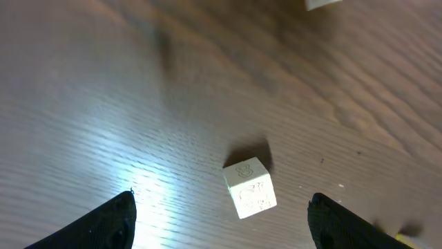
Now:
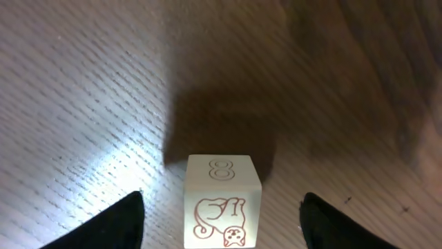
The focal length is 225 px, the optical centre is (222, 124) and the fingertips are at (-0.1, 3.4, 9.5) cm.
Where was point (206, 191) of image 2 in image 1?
[241, 184]
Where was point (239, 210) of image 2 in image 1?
[261, 188]
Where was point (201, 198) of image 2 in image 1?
[240, 189]
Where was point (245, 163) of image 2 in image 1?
[256, 162]
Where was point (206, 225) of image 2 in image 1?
[247, 202]
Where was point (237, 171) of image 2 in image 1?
[253, 169]
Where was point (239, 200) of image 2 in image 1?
[260, 183]
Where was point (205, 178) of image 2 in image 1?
[238, 178]
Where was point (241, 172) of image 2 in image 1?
[255, 168]
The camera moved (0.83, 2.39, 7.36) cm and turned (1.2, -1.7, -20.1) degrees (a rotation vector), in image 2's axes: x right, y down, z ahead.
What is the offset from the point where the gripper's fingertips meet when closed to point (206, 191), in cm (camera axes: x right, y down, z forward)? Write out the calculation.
In image 1: (241, 184)
Lens distortion: small
Without the rotation = (241, 184) rotated by (-1.2, 1.7, 20.1) degrees = (225, 193)
Shift in x = 225 − 206 = 19 px
Pixels from centre = 225 − 222 = 3 px
Depth = (focal length × move right − pixels from centre × move ahead) / shift = (225 × 0.83 − 3 × 7.36) / 19 = (186.75 − 22.08) / 19 = 164.67 / 19 = 8.7 cm
Right of the camera = (x − centre x) × depth / focal length = (206 − 222) × 8.7 / 225 = -0.6 cm
Down from the camera = (y − centre y) × depth / focal length = (191 − 124) × 8.7 / 225 = 2.6 cm
From the fingertips = (right, down, depth) − fingertips = (-0.6, 2.6, 8.7) − (-0.1, 3.4, 9.5) = (-0.5, -0.8, -0.8) cm
Between the fingers? maybe
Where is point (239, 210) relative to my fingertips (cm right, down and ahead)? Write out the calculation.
In image 1: (261, 188)
Lens distortion: small
Without the rotation = (261, 188) rotated by (-1.2, 1.7, 20.1) degrees = (243, 204)
Shift in y = 204 − 210 = -6 px, too small to triangulate
Depth ≈ 8.6 cm
Right of the camera = (x − centre x) × depth / focal length = (239 − 222) × 8.6 / 225 = 0.6 cm
Down from the camera = (y − centre y) × depth / focal length = (210 − 124) × 8.6 / 225 = 3.3 cm
From the fingertips = (right, down, depth) − fingertips = (0.6, 3.3, 8.6) − (-0.1, 3.4, 9.5) = (0.7, -0.1, -0.9) cm
Between the fingers? yes
